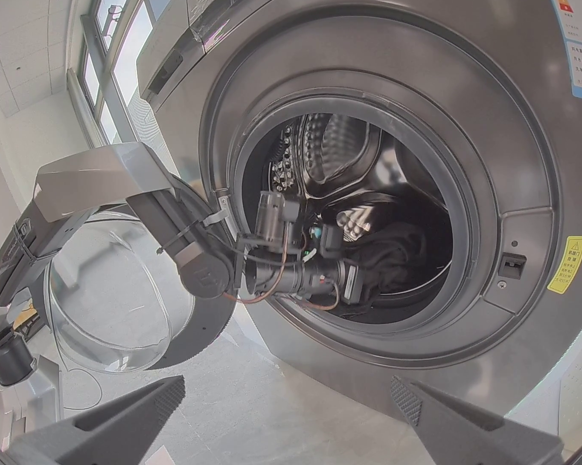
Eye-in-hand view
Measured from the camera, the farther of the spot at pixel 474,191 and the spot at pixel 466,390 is the spot at pixel 466,390.
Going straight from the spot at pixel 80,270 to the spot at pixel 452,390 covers 58.5 centimeters.
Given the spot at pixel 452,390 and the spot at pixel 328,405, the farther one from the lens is the spot at pixel 328,405.
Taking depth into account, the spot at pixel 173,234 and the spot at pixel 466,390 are 42.1 centimeters apart.
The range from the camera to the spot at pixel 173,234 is 20.2 centimeters.
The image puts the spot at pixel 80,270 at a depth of 24.8 centimeters.
